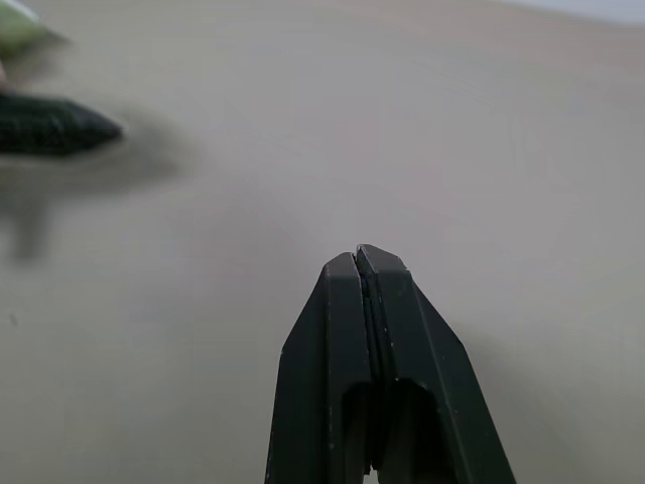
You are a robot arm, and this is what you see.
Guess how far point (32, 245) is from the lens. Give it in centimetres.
18.5 centimeters.
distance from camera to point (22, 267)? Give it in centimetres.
17.6 centimeters.
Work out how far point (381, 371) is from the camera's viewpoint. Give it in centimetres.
6.2 centimeters.
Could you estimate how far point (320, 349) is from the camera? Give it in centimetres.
6.4 centimeters.
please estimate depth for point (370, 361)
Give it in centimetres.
6.1 centimeters.
